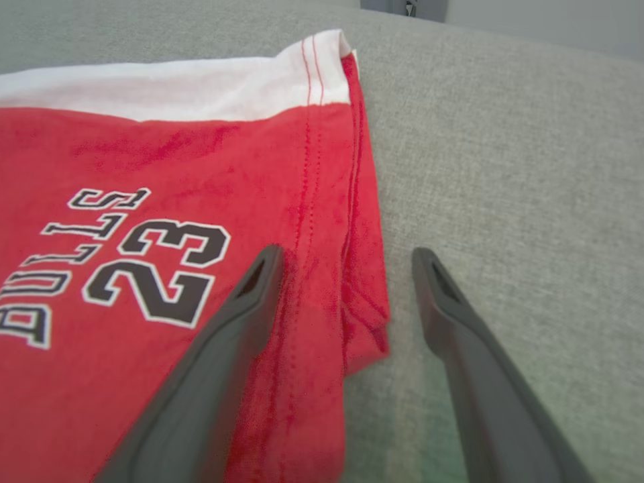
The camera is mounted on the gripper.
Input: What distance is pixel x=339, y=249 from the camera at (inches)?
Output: 4.1
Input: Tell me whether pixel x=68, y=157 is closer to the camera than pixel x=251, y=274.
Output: Nope.
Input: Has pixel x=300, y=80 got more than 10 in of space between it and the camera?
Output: Nope.
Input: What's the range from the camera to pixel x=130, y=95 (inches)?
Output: 5.6
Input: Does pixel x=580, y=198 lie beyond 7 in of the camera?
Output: Nope.
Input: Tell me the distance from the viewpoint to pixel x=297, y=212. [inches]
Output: 4.4
